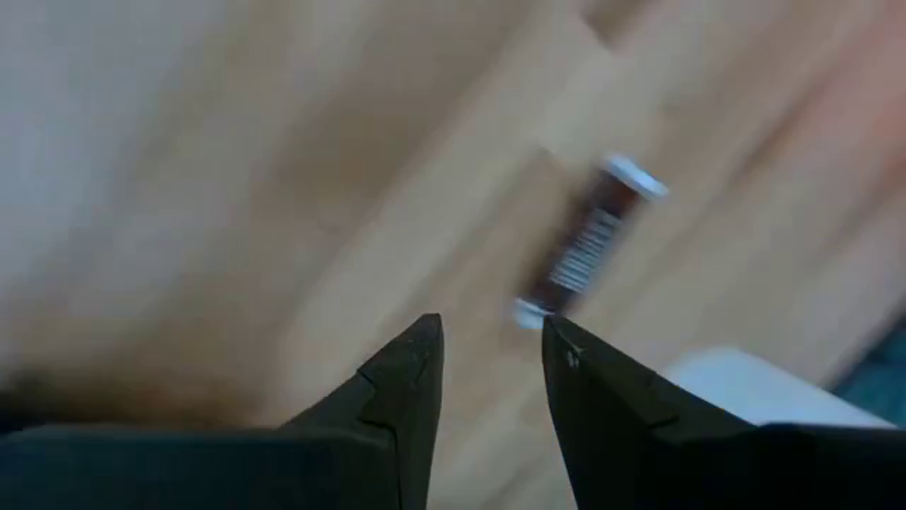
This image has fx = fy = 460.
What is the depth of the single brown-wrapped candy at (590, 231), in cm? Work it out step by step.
True span ≈ 8.6 cm
Opposite edges: (517, 321), (642, 169)
Span in the image = √((642 - 517)² + (321 - 169)²) = 197 px
Distance = focal length · true span / span in the image = 460 · 8.6 / 197 = 20.1 cm
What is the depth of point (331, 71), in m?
0.140
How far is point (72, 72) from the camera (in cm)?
11.9
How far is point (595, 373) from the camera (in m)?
0.075
